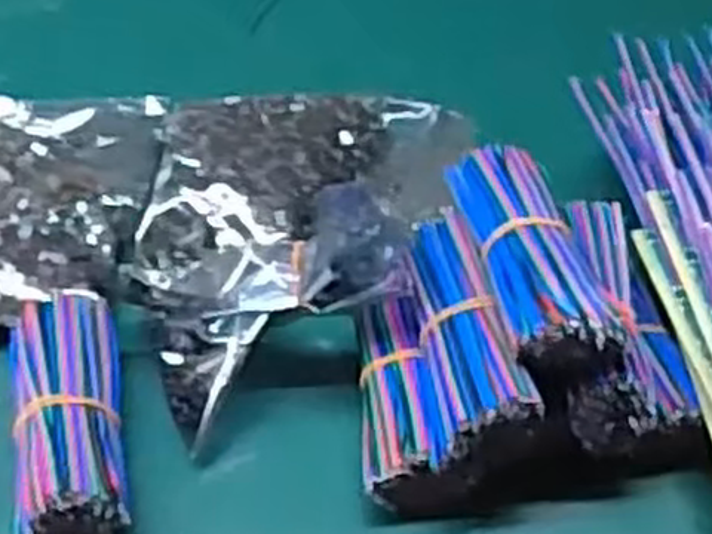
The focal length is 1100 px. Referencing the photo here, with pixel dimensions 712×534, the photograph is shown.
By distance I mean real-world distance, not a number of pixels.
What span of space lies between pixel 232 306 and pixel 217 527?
0.088 m

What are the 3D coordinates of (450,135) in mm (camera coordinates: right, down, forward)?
(50, -69, 573)

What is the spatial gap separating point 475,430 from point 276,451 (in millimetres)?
103

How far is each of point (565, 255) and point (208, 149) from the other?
0.639ft

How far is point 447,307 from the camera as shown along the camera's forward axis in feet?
1.412

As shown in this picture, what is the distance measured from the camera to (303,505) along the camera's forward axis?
1.460ft

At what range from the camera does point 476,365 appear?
410 mm

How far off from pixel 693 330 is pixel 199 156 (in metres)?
0.242

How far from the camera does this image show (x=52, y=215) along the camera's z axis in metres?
0.536

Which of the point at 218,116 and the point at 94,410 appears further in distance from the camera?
the point at 218,116

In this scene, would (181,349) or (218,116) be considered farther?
(218,116)

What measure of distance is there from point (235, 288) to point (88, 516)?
107 mm

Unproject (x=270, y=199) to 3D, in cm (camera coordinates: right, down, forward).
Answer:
(-3.9, -3.1, 51.6)

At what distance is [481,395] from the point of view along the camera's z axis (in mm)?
400

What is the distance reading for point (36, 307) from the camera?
0.463 metres

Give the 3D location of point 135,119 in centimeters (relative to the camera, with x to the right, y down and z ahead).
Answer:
(-11.6, -7.9, 59.8)

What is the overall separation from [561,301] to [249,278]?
137 mm

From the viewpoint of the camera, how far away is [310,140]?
546 millimetres

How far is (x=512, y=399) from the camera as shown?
15.63 inches

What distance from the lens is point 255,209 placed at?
0.511 meters
